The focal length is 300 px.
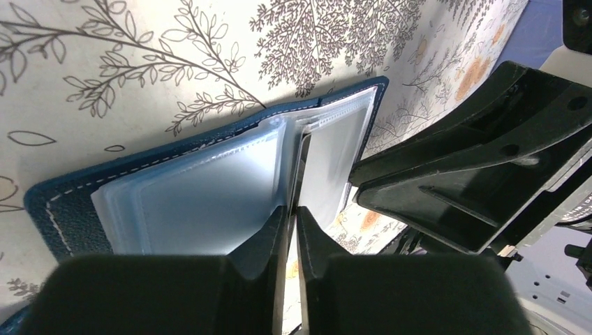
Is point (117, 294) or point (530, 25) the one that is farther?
point (530, 25)

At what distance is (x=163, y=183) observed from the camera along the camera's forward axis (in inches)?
3.73

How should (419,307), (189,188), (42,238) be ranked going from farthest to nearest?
(189,188)
(42,238)
(419,307)

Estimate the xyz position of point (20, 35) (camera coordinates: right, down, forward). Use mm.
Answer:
(-55, -27, 59)

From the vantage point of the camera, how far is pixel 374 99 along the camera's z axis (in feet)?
0.577

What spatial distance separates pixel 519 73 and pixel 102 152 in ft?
0.678

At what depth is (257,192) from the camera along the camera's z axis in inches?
5.17

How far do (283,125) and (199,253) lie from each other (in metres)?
0.063

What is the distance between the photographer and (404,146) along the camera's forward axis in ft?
0.602

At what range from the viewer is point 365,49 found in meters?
0.147

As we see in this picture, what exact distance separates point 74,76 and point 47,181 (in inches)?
1.09

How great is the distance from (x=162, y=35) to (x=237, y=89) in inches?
1.21

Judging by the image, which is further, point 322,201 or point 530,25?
point 530,25

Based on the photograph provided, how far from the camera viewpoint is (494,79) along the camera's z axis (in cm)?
18.0

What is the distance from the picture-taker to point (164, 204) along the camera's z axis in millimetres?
99

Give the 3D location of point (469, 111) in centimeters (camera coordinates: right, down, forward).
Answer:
(10.4, -3.6, 18.1)

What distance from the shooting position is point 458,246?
17.4cm

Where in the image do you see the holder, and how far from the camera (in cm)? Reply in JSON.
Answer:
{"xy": [66, 220], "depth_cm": 8.1}
